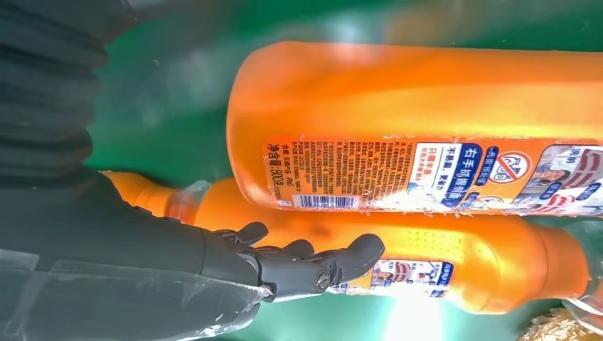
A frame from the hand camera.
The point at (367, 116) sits 136 mm from the camera.
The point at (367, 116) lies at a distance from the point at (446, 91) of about 36 mm.
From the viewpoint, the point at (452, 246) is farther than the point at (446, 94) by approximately 66 mm.
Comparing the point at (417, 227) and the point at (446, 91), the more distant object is the point at (417, 227).
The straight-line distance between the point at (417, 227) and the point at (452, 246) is 26 mm.
